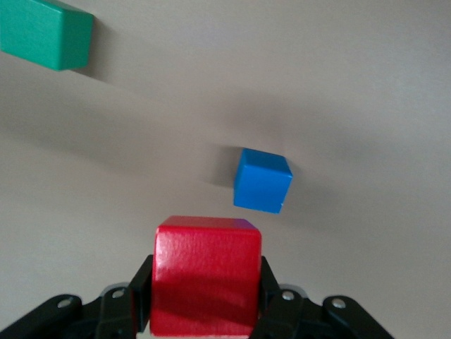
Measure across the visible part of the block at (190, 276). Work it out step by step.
True span ≈ 4.9 cm
Edge pixels: (152, 275), (259, 280)
Apparent span = √((259 - 152)² + (280 - 275)²) = 107 px
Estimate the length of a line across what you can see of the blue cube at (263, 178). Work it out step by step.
True span ≈ 6.2 cm
Edge pixels: (257, 209), (269, 153)
Apparent span = √((269 - 257)² + (209 - 153)²) = 57 px
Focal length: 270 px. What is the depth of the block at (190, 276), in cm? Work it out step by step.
Depth = focal length · true span / apparent span = 270 · 4.9 / 107 = 12.4 cm
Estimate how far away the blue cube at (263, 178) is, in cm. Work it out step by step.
Depth = focal length · true span / apparent span = 270 · 6.2 / 57 = 29.4 cm
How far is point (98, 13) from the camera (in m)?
0.250
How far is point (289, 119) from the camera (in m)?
0.290
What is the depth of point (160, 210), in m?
0.341
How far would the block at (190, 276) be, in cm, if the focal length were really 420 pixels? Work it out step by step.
Depth = focal length · true span / apparent span = 420 · 4.9 / 107 = 19.2 cm
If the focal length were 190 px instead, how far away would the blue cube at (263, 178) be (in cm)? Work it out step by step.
Depth = focal length · true span / apparent span = 190 · 6.2 / 57 = 20.7 cm
